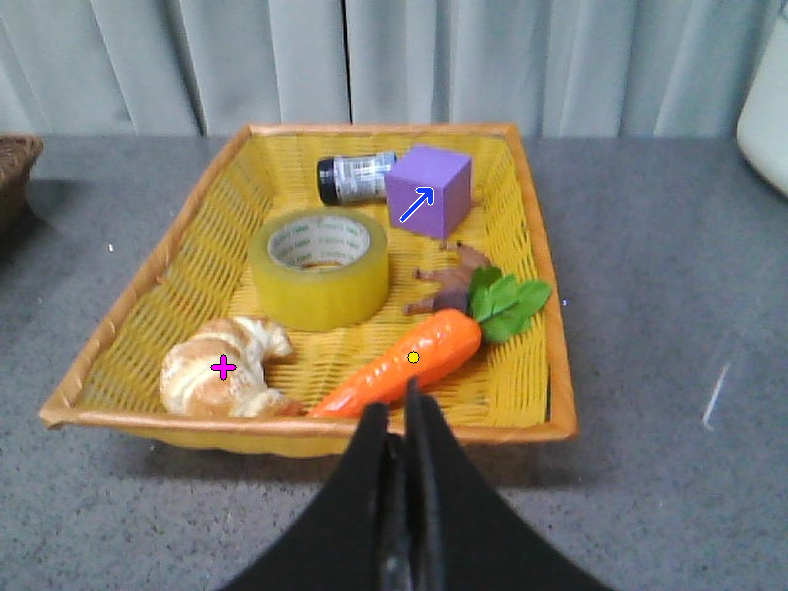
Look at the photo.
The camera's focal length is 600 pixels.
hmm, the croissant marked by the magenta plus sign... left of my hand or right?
left
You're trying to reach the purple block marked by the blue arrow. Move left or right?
right
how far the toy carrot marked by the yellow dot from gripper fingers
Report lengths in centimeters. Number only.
27.6
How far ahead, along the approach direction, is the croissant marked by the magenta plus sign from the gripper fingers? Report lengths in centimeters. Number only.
23.1
